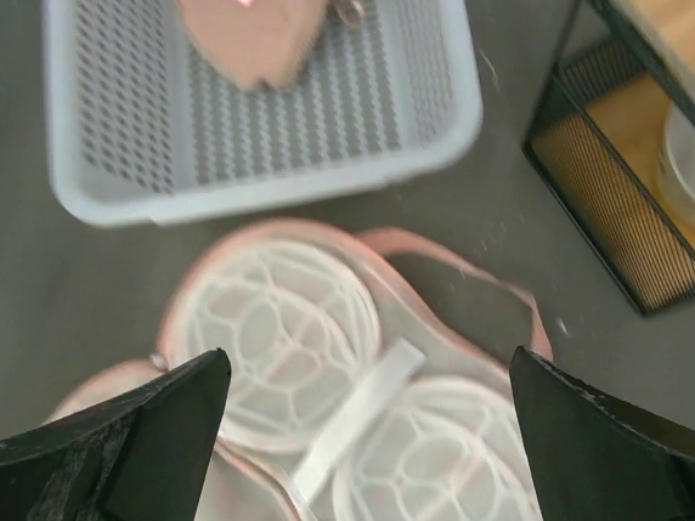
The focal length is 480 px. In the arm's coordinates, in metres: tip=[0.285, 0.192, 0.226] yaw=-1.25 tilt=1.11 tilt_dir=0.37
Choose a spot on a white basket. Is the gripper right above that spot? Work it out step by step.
White basket: pixel (158, 141)
Spot straight below the gripper: (398, 385)
Gap right in the picture ≈ -0.188 m
Gap up in the picture ≈ 0.189 m
Picture right, in the arm's axes = (cos(yaw), sin(yaw)) = (cos(-1.25), sin(-1.25)) = (0.315, -0.949)
Picture up, in the arm's axes = (-sin(yaw), cos(yaw)) = (0.949, 0.315)
Move = gap right · picture right + gap up · picture up = -0.188 · (0.315, -0.949) + 0.189 · (0.949, 0.315) = (0.120, 0.238) m
Goal = tip + move = (0.285, 0.192) + (0.120, 0.238) = (0.405, 0.430) m
Length of the move = √(0.120² + 0.238²) = 0.267 m
Lined up (within 0.02 m)? 0.267 ≥ 0.02, so no
